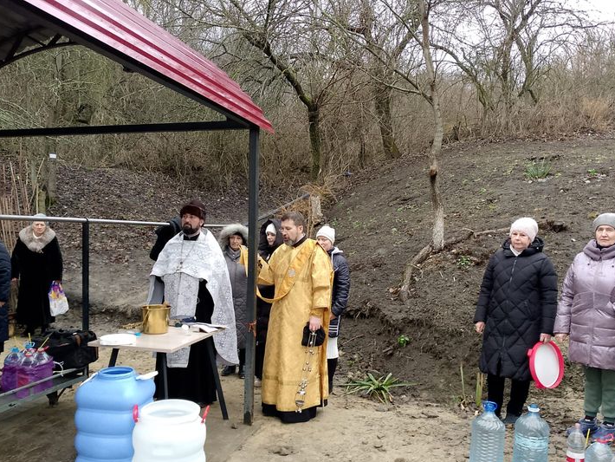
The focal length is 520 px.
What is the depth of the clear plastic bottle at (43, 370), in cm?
391.0
